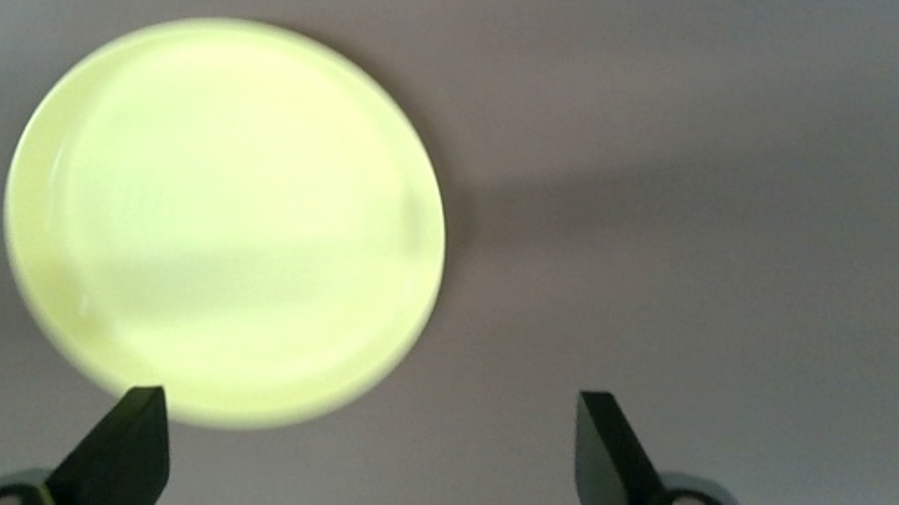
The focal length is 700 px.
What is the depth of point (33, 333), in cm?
32.7
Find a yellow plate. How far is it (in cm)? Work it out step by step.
Location: (227, 223)
Edges: (6, 223), (443, 223)
Size in pixels = 443 - 6 = 437 px
Physical size: about 18.5 cm
Distance = focal length * physical size / size in pixels = 700 * 18.5 / 437 = 29.6 cm
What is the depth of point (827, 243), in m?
0.322
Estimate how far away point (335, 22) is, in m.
0.288
